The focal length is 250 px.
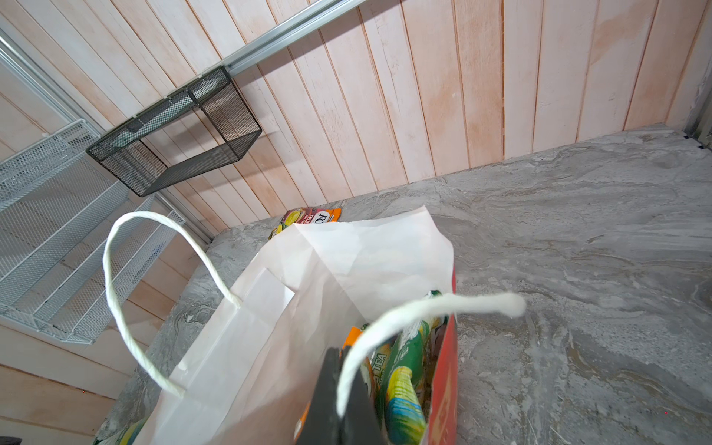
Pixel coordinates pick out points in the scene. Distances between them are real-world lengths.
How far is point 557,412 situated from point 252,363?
0.32 meters

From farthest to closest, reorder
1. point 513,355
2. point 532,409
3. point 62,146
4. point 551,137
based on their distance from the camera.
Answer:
1. point 62,146
2. point 551,137
3. point 513,355
4. point 532,409

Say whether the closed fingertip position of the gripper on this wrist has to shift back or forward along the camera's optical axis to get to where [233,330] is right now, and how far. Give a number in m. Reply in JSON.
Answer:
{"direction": "forward", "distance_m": 0.104}

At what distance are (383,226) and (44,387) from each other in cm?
79.4

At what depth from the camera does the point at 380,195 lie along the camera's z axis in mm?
628

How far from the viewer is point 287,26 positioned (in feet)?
1.35

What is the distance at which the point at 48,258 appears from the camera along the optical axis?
53.3 cm

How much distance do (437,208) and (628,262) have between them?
270 millimetres

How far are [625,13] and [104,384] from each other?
3.964ft

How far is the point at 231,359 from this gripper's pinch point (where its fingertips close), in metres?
0.14

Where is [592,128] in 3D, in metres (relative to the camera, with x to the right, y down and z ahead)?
(0.474, -0.156, 0.462)

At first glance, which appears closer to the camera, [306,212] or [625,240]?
[625,240]

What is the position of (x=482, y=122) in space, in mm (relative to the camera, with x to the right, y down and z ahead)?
(287, -178, 493)

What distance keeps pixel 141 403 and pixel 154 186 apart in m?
0.44

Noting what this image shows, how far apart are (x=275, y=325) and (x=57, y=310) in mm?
549

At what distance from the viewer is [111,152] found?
51.6cm

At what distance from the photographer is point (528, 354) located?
12.04 inches

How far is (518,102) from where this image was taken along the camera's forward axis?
458mm

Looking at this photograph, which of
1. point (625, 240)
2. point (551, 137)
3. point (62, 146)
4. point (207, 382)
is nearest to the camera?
point (207, 382)

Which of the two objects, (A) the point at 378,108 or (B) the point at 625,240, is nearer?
(B) the point at 625,240

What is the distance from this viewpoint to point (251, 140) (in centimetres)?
50.4

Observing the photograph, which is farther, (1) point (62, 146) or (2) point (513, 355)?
(1) point (62, 146)

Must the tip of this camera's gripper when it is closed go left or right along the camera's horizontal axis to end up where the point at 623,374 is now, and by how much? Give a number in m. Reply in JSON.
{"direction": "right", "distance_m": 0.304}

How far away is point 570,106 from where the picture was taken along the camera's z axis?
1.469 feet

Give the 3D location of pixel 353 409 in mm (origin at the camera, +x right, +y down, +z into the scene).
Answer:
(4, 46, 64)

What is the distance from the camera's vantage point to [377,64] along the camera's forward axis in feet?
1.52

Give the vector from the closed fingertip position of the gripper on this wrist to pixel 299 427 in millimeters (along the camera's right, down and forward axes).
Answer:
(-34, 132, 137)
